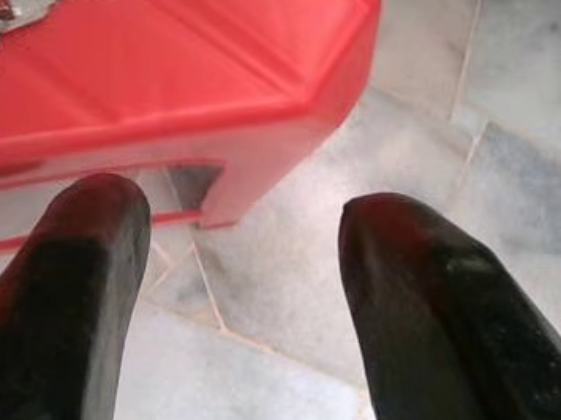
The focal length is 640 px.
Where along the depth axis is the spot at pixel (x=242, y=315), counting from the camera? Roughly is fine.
Roughly 0.67 m from the viewpoint.
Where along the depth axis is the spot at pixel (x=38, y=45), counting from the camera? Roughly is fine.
Roughly 0.20 m from the viewpoint.
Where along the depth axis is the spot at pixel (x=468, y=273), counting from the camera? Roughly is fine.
Roughly 0.07 m from the viewpoint.
